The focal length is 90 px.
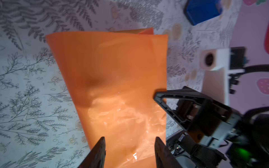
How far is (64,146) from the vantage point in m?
0.20

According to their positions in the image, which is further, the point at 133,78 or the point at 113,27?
the point at 113,27

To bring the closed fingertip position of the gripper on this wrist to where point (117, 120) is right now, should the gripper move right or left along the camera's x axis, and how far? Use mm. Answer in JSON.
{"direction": "left", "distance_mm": 22}

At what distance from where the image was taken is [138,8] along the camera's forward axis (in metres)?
0.19

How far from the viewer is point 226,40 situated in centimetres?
41.7

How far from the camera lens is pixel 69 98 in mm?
175

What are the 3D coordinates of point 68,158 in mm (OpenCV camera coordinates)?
(-139, 148, 208)

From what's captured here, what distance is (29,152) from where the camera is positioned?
0.17 metres

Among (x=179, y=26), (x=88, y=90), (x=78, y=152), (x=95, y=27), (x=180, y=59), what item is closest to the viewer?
(x=88, y=90)

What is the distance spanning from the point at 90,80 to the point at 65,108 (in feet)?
0.34

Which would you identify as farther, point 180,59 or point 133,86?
point 180,59

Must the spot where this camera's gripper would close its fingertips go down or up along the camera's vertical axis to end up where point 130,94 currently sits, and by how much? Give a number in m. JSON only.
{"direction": "up", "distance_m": 0.039}

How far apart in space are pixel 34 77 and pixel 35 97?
0.101ft

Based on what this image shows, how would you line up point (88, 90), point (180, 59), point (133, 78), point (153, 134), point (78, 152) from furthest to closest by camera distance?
point (180, 59)
point (78, 152)
point (153, 134)
point (133, 78)
point (88, 90)

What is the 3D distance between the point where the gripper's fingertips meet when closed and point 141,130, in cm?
8.2

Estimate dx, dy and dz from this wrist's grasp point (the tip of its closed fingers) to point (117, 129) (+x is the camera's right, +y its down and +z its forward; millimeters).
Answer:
(-21, 14, 56)

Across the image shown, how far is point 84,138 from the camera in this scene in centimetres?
21.3

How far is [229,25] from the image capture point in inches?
15.54

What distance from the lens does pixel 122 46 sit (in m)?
0.12

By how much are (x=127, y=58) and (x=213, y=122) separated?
154 mm

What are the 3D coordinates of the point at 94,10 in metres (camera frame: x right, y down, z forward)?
(-0.062, -0.118, 0.155)

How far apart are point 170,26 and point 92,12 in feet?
0.62

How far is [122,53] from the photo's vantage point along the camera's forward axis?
125 mm

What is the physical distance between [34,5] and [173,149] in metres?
0.59

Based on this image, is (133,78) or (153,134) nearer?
(133,78)

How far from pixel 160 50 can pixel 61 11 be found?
15.7 cm

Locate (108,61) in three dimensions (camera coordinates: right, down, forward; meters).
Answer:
(-0.028, -0.030, 0.121)
